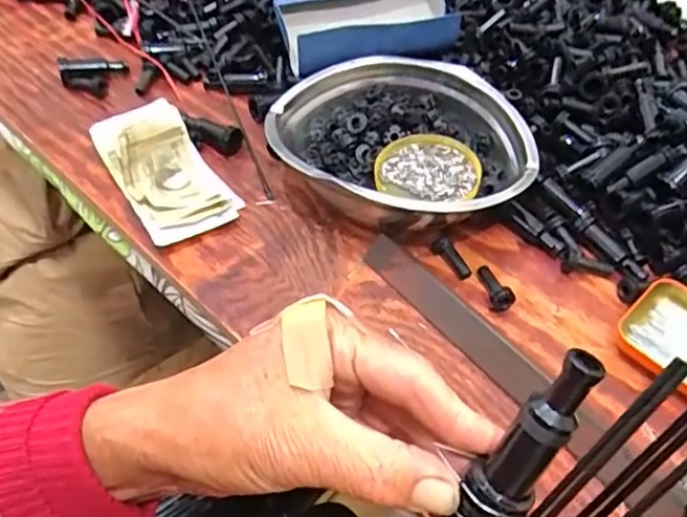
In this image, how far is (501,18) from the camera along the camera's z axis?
648 millimetres

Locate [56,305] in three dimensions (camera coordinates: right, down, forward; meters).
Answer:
(-0.457, 0.075, 1.051)

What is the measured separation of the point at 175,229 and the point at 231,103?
0.602 ft

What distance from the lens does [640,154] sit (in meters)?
0.553

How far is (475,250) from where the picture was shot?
52.8 centimetres

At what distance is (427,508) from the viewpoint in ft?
0.769

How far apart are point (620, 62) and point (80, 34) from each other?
582mm

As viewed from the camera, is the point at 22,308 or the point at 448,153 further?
the point at 22,308

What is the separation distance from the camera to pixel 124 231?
1.777 feet

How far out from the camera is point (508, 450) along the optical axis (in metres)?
0.227

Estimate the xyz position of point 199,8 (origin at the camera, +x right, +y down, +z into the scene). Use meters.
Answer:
(-0.161, -0.280, 0.732)

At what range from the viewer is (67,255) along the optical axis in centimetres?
98.8

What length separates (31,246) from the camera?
0.960 m

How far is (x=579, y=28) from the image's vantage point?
0.639m

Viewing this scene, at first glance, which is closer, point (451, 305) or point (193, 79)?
point (451, 305)

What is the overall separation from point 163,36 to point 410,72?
0.280 m

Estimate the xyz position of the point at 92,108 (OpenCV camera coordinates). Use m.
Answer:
(-0.245, -0.146, 0.641)

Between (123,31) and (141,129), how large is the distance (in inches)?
9.00

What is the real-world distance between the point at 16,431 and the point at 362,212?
30.6 cm

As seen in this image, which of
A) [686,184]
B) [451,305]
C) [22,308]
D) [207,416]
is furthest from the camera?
[22,308]

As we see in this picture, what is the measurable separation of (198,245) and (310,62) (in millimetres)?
206

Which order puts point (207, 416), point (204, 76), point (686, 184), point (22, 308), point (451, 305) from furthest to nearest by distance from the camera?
1. point (22, 308)
2. point (204, 76)
3. point (686, 184)
4. point (451, 305)
5. point (207, 416)

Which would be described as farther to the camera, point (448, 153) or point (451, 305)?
point (448, 153)
